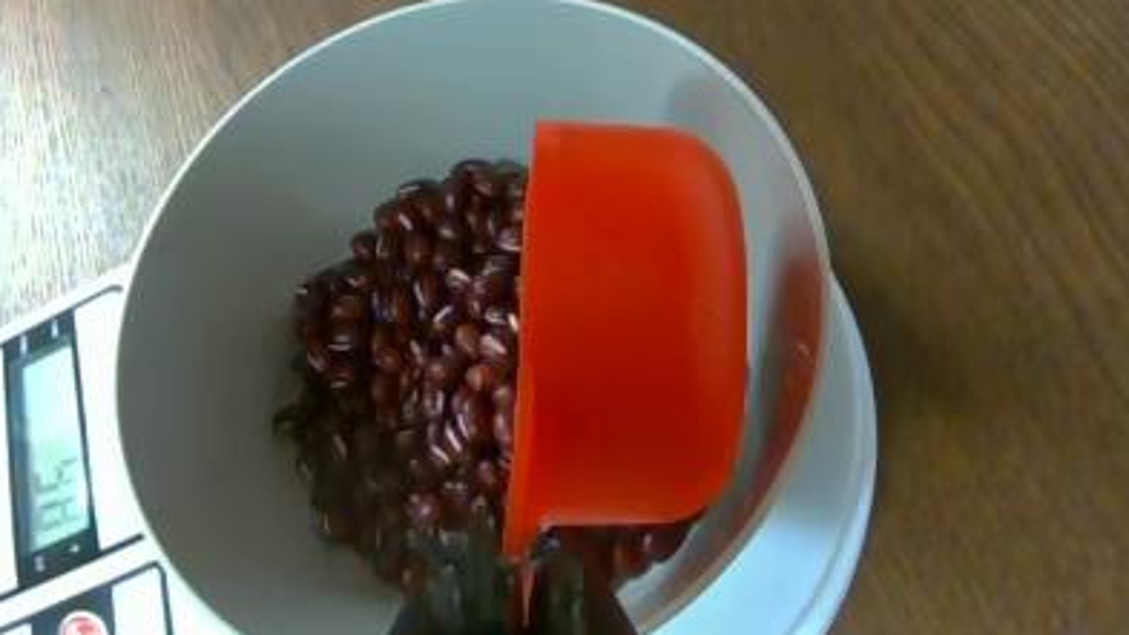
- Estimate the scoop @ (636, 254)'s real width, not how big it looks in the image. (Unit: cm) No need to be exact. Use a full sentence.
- The span of the scoop @ (636, 254) from edge to edge is 3 cm.
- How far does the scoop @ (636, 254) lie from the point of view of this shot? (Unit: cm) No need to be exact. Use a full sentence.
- The scoop @ (636, 254) sits 11 cm from the camera.
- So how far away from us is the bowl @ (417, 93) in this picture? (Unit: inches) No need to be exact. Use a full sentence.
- The bowl @ (417, 93) lies at roughly 7 in from the camera.
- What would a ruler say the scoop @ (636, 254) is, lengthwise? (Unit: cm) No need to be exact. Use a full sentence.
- From one end to the other, the scoop @ (636, 254) is roughly 5 cm.
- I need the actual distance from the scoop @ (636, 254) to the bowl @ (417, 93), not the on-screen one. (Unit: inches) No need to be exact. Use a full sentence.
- A string stretched from the scoop @ (636, 254) to the bowl @ (417, 93) would measure 4 in.
